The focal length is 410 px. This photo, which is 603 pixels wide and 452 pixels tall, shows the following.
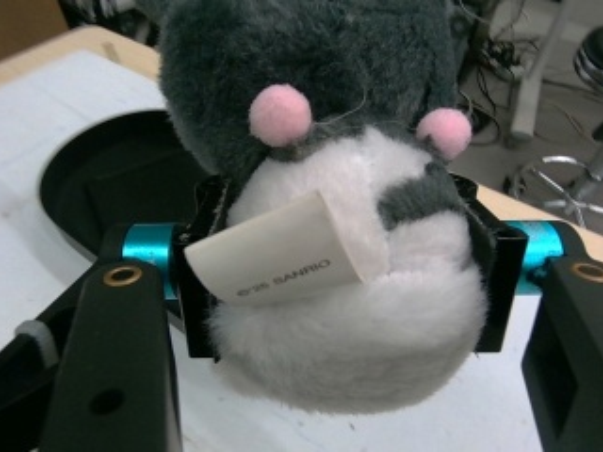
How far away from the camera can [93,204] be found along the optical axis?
0.33m

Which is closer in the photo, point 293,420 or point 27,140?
point 293,420

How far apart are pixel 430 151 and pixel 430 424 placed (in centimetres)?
20.5

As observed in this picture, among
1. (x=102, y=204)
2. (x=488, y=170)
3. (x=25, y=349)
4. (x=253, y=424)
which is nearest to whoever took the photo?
(x=25, y=349)

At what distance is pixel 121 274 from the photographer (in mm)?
75

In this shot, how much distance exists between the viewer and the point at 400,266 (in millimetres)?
75

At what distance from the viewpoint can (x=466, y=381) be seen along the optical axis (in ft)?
0.82

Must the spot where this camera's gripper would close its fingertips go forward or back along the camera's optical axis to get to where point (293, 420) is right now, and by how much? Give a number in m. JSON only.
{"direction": "forward", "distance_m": 0.123}

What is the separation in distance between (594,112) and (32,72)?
5.749ft

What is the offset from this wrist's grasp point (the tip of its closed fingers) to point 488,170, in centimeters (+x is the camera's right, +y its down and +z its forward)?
(59.0, -18.4, 119.5)

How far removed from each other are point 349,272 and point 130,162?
13.83 inches

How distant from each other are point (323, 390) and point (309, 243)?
27 mm

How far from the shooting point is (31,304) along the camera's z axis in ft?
0.93

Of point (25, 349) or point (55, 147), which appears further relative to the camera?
point (55, 147)

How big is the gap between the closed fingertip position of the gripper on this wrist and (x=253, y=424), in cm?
16.7

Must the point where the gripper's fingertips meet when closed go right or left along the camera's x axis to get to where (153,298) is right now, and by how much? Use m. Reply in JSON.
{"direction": "left", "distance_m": 0.032}

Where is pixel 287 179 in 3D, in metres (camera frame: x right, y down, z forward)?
(-0.003, -0.009, 0.076)

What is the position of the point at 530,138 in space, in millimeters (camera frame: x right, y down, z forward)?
(754, -289, 1347)

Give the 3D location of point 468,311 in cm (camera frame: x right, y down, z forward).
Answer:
(3.1, 1.6, 7.6)

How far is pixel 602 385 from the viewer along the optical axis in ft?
0.18

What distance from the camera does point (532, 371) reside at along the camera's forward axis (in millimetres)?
81

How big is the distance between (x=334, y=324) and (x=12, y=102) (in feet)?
1.69

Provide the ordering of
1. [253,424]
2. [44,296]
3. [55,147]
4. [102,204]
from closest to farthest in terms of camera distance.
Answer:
[253,424], [44,296], [102,204], [55,147]

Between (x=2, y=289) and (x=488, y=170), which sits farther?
(x=488, y=170)

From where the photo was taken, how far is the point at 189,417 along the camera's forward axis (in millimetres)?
236

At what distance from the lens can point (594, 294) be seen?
0.07m

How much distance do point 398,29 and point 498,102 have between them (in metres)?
1.69
